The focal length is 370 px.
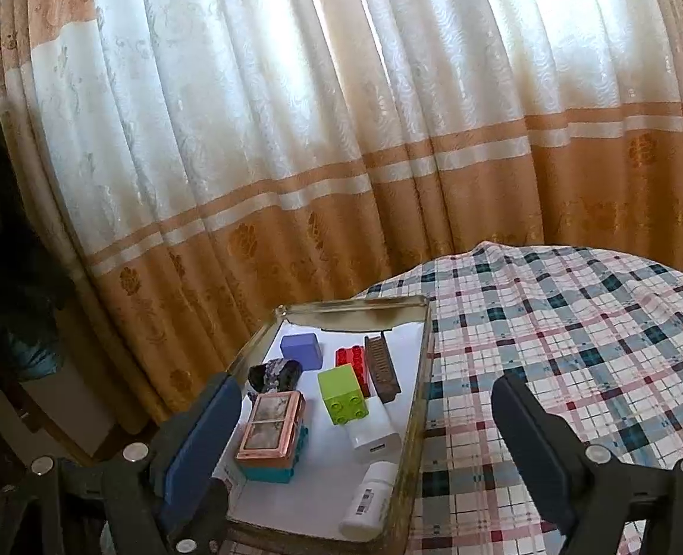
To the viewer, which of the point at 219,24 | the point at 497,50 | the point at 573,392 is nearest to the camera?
the point at 573,392

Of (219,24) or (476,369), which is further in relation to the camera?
(219,24)

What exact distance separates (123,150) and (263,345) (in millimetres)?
709

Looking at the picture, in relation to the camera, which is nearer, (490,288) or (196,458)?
(196,458)

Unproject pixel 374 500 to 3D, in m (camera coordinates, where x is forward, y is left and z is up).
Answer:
(0.195, -0.018, -0.138)

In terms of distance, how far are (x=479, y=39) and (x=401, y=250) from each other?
1.473 feet

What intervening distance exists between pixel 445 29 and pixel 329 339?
56.3 cm

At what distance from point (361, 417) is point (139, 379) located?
1086 mm

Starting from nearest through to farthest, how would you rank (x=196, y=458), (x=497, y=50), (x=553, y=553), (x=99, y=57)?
(x=196, y=458), (x=553, y=553), (x=497, y=50), (x=99, y=57)

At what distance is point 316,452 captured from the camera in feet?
0.95

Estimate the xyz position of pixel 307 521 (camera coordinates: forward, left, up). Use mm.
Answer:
(227, 28, -181)

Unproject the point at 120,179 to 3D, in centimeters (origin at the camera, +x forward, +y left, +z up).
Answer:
(82.1, 59.2, 25.7)

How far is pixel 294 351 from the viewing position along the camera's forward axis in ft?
1.27

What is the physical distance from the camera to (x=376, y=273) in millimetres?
769

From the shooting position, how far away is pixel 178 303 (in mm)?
979

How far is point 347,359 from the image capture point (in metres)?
0.38

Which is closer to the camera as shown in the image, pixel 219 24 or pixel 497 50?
pixel 497 50

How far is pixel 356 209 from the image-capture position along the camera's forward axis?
0.73 meters

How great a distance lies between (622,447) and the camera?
19.6 centimetres

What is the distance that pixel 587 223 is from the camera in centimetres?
69.0

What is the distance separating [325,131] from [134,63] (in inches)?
20.38

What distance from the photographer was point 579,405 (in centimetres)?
25.1

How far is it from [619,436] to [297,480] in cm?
26.5
